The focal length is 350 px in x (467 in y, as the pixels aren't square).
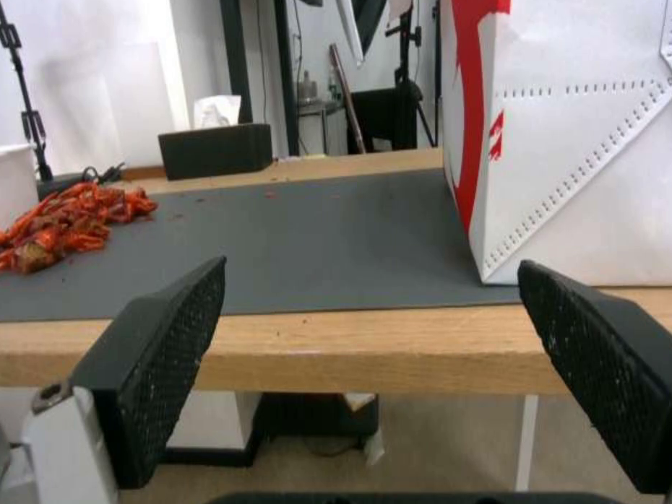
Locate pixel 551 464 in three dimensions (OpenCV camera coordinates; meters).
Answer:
(0.644, 0.477, 1.030)

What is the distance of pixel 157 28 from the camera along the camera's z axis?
82.0 cm

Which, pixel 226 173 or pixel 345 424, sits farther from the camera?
pixel 345 424

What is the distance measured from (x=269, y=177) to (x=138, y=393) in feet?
2.085

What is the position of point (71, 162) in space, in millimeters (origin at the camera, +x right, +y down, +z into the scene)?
(-703, -178, 936)

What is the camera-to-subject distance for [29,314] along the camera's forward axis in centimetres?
28.6

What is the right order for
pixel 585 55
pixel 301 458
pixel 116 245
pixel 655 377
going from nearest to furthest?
pixel 655 377
pixel 585 55
pixel 116 245
pixel 301 458

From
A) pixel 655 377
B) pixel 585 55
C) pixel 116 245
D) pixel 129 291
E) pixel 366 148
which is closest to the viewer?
pixel 655 377

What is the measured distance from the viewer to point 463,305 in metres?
0.225

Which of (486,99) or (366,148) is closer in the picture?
(486,99)

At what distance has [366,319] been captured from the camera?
225mm

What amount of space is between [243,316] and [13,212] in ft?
1.450

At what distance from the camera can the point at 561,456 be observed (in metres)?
1.049

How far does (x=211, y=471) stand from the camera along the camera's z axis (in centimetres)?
115.1

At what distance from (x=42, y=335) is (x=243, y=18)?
952 mm

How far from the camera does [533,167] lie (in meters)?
0.213

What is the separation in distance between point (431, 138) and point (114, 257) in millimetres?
2381

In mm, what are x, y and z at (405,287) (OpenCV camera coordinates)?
(50, 20, 253)

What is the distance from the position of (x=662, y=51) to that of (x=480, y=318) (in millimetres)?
148

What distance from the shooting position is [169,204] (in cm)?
57.2

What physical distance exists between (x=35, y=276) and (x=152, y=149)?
0.566 metres

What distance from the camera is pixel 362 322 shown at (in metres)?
0.224

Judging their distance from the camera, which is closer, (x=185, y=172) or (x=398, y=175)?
(x=398, y=175)
